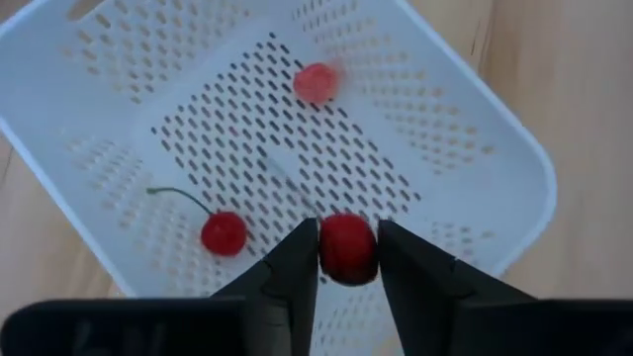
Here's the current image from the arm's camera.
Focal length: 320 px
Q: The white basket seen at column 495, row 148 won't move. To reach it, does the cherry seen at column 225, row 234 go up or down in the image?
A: up
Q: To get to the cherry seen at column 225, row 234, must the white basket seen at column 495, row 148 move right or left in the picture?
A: left
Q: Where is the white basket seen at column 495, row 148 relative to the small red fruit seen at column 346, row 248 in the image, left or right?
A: right
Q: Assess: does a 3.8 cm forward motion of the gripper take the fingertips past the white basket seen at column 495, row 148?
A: yes
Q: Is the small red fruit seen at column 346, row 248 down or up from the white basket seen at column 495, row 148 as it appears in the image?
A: down
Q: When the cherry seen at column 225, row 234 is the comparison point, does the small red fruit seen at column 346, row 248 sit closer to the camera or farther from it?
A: closer
